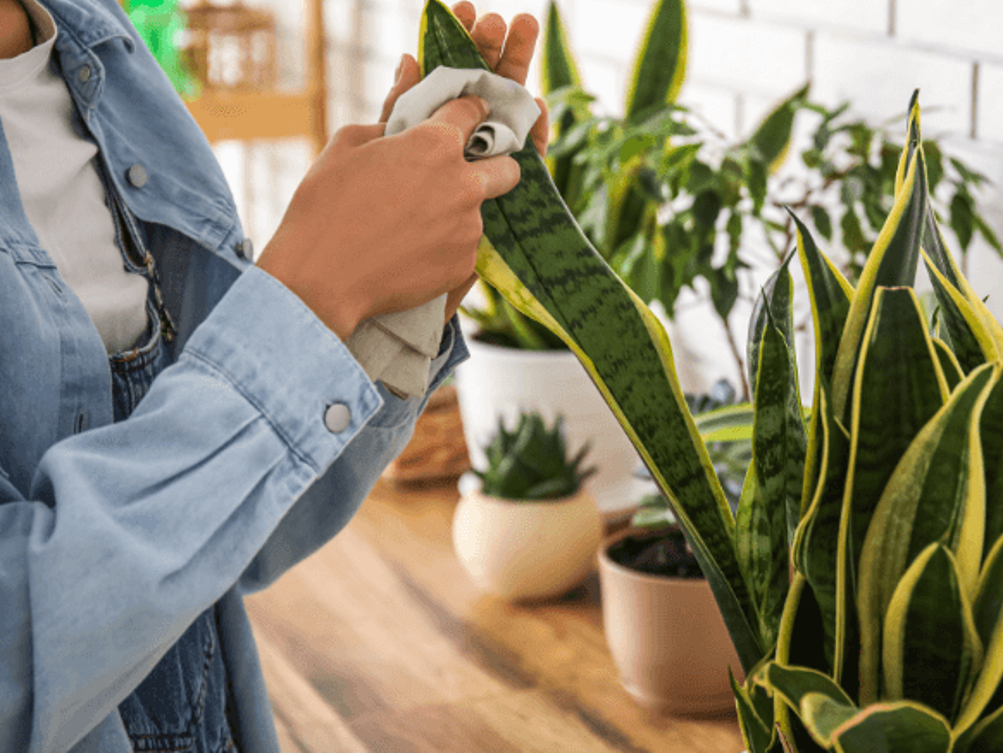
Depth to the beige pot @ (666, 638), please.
around 1.134 m
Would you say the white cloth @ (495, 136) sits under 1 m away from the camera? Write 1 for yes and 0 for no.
1
